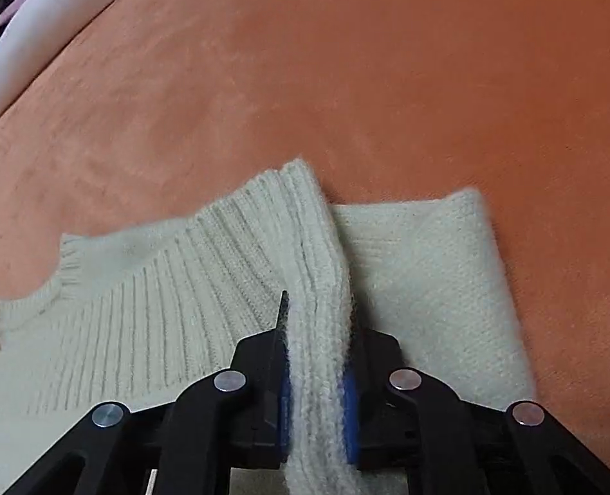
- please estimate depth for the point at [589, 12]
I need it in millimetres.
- 135 mm.
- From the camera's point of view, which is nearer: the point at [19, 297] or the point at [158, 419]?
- The point at [158, 419].
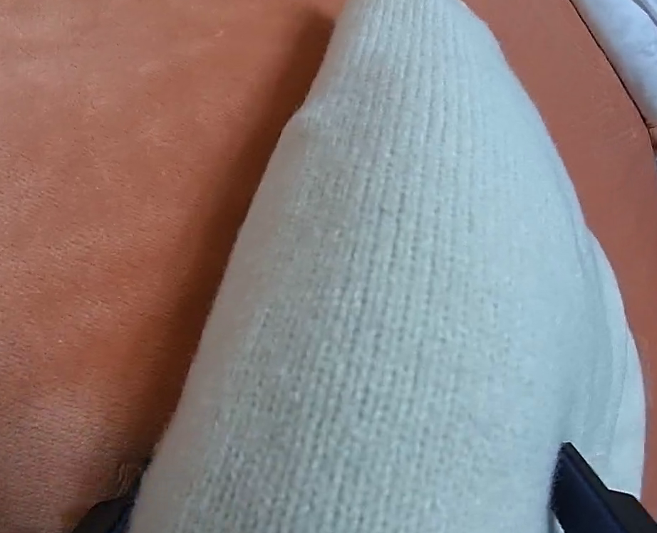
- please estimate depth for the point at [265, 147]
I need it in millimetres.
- 144 mm.
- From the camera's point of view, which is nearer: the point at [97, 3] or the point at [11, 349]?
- The point at [11, 349].
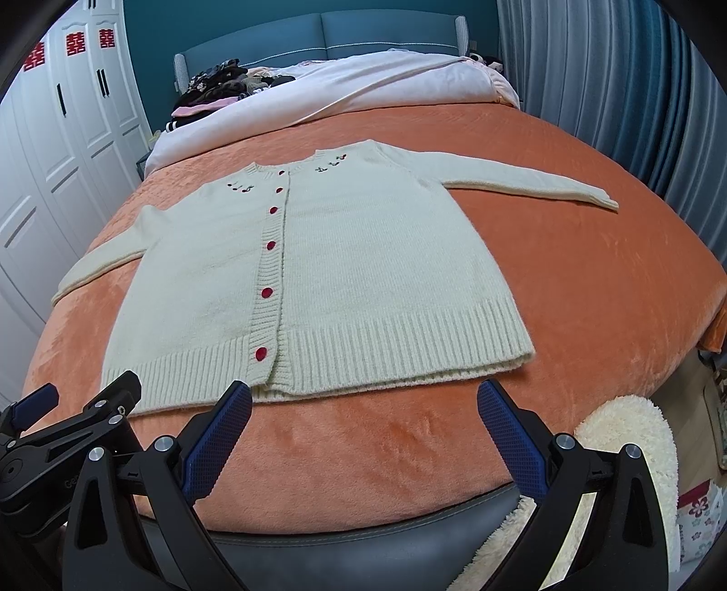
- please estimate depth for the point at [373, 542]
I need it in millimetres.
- 146 mm.
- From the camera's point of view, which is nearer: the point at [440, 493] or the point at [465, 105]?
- The point at [440, 493].
